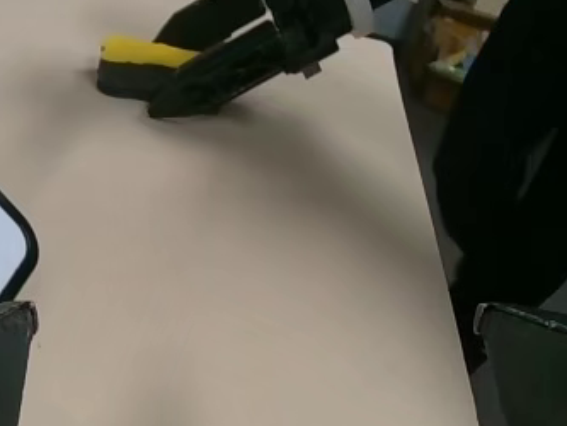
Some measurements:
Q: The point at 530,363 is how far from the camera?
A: 92 millimeters
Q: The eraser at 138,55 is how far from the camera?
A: 343 millimeters
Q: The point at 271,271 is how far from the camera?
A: 265 millimeters
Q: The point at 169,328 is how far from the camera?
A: 219 millimeters
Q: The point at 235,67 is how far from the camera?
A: 330 millimeters
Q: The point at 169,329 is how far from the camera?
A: 218 millimeters
